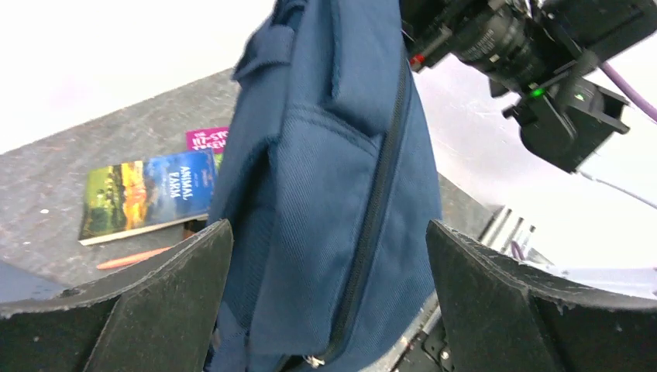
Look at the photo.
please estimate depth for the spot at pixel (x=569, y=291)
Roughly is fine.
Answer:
7 cm
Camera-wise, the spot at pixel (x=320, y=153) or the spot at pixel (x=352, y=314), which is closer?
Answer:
The spot at pixel (x=320, y=153)
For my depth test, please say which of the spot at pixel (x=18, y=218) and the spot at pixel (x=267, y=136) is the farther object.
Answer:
The spot at pixel (x=18, y=218)
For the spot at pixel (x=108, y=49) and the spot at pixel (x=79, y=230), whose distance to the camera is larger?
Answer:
The spot at pixel (x=108, y=49)
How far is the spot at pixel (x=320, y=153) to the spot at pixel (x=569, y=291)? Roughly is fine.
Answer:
11 cm
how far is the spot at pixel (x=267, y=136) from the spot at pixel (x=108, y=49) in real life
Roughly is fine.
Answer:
65 cm
